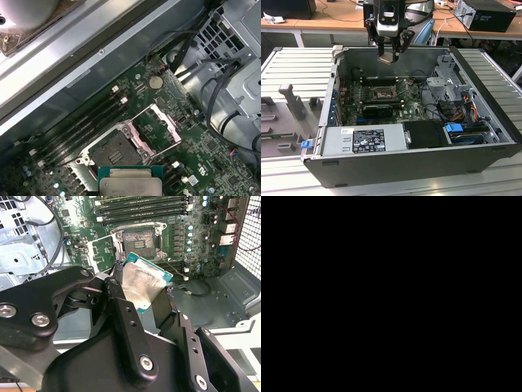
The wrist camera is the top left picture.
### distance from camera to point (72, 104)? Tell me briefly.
It's about 30.7 cm away.

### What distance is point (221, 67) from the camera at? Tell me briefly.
Its depth is about 34.9 cm.

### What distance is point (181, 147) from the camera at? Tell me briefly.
It's roughly 33.3 cm from the lens.

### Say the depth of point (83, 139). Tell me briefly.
32.6 cm, roughly.

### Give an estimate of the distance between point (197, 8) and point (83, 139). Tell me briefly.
The distance is about 24.0 cm.

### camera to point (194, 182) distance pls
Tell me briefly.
32.6 cm.

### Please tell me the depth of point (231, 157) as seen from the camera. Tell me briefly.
Roughly 31.8 cm.

